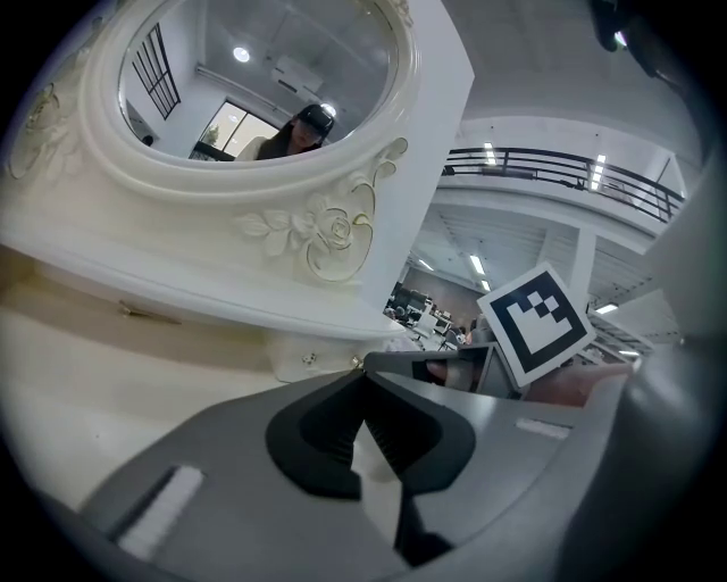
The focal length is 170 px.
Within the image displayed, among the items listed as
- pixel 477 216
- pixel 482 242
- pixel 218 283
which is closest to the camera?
pixel 218 283

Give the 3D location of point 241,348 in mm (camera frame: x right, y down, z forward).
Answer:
(-155, 76, 187)

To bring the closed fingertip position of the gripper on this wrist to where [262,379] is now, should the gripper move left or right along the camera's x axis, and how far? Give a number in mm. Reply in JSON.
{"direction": "left", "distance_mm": 121}

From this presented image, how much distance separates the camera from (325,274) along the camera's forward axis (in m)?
0.28

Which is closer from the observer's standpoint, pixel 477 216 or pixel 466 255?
pixel 477 216

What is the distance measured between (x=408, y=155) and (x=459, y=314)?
187.01 inches

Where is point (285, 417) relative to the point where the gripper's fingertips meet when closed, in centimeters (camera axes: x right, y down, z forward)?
(-3.7, -0.5, -5.7)

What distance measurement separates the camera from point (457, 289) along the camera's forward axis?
437.5 centimetres

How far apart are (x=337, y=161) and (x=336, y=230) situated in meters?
0.10

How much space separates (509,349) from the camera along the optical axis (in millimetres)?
85

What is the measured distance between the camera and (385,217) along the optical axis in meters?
0.35

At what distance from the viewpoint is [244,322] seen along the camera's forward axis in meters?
0.11

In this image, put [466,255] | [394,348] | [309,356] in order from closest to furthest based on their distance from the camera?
[309,356] < [394,348] < [466,255]

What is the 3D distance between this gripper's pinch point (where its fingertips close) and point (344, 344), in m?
0.10

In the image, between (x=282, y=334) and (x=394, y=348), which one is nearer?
(x=282, y=334)

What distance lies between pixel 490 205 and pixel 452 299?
3.06m

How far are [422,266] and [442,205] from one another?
2466 millimetres

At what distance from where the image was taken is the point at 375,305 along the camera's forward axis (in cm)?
45.2

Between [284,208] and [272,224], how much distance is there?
2.8cm

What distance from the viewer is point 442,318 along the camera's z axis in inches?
176.85

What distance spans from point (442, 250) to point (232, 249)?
14.417 feet

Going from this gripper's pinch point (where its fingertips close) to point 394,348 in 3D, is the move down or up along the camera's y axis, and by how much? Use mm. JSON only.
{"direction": "down", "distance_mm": 50}

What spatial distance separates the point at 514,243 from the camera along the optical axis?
2384mm

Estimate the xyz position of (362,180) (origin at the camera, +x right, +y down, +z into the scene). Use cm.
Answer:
(0.0, -18.0, 25.4)

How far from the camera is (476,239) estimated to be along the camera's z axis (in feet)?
9.83

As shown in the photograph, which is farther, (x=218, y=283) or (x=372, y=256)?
(x=372, y=256)

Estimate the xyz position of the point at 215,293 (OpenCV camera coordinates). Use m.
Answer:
(-0.108, 0.003, 0.103)
